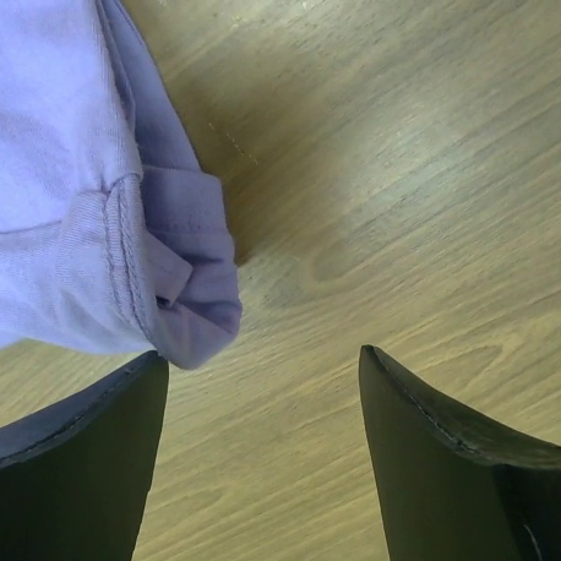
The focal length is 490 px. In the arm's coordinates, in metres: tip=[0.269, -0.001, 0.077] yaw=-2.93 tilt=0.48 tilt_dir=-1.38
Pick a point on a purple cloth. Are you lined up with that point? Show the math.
Purple cloth: pixel (54, 214)
Going straight down, the gripper lands at: (265, 294)
Gap right in the image: about -0.065 m
Gap up in the image: about 0.042 m
Image right, in the arm's axes = (cos(yaw), sin(yaw)) = (cos(-2.93), sin(-2.93)) = (-0.978, -0.210)
Image up, in the arm's axes = (-sin(yaw), cos(yaw)) = (0.210, -0.978)
Move = gap right * image right + gap up * image up = -0.065 * (-0.978, -0.210) + 0.042 * (0.210, -0.978) = (0.072, -0.027) m
New position = tip + move = (0.269, -0.001) + (0.072, -0.027) = (0.341, -0.028) m
Distance to move = sqrt(0.072^2 + (-0.027)^2) = 0.077 m
Lined up (within 0.02 m)? 0.077 >= 0.02, so no
